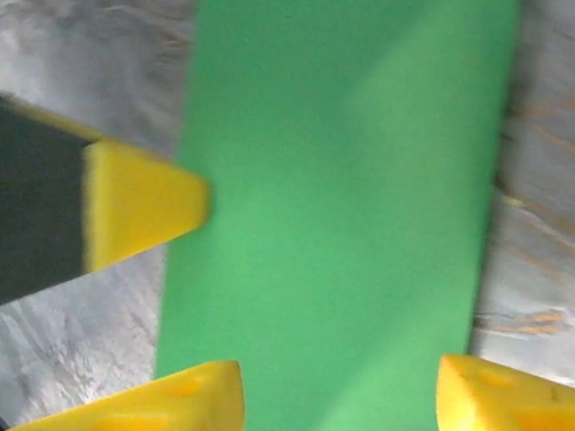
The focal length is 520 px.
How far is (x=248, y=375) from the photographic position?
0.565 ft

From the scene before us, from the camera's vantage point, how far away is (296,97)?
0.500ft

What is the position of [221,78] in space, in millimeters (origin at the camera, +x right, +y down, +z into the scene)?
(-21, -45, 166)

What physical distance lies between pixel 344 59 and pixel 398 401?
0.323 ft

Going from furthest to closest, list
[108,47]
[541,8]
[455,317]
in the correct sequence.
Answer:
[108,47] > [455,317] > [541,8]

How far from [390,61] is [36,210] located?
10.2 centimetres

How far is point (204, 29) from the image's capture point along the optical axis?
0.170m

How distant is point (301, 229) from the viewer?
0.512 feet

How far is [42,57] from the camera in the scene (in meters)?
0.287

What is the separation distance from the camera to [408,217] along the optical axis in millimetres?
138

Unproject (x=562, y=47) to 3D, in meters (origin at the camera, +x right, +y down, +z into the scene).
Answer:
(0.063, -0.039, 0.111)

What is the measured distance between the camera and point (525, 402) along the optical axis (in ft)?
0.231

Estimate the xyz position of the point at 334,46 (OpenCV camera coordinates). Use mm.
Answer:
(14, -49, 145)

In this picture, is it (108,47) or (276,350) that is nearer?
(276,350)

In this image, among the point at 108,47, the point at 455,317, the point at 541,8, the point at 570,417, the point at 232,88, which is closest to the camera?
the point at 570,417

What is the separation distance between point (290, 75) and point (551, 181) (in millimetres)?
80

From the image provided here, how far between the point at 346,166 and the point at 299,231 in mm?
25

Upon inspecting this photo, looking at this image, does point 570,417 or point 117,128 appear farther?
point 117,128

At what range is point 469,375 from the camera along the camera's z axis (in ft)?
0.262

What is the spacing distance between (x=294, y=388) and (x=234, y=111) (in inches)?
3.52

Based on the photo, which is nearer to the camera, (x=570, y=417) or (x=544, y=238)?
(x=570, y=417)

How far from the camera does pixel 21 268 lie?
0.142 m

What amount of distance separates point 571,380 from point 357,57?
0.100 meters
